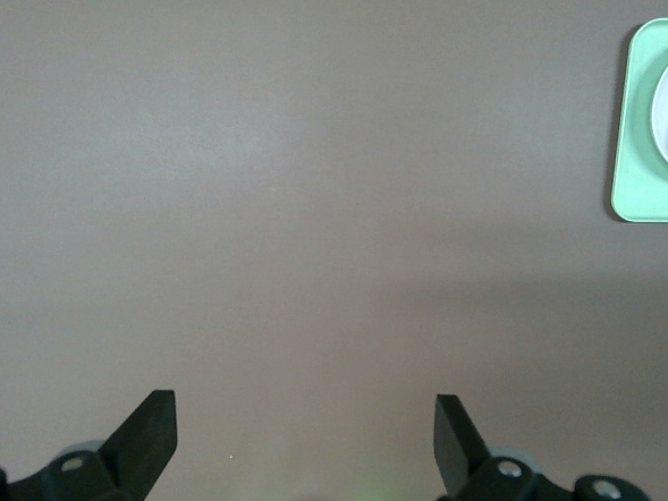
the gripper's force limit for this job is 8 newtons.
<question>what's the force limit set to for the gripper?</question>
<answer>8 newtons</answer>
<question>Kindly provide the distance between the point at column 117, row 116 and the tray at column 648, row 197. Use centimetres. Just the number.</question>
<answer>75.7</answer>
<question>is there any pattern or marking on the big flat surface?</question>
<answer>it's plain and smooth, with just a soft sheen and some faint shadows.</answer>
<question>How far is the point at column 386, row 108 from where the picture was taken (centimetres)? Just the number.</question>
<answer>60.8</answer>
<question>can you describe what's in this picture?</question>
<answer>a mostly bare, smooth greyish surface with part of a light green tray holding something white at the right edge, and two black gripper fingers at the bottom.</answer>
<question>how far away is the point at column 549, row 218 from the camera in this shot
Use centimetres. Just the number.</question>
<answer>62.4</answer>
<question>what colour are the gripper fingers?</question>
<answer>black</answer>
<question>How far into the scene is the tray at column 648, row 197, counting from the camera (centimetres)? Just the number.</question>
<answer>61.3</answer>
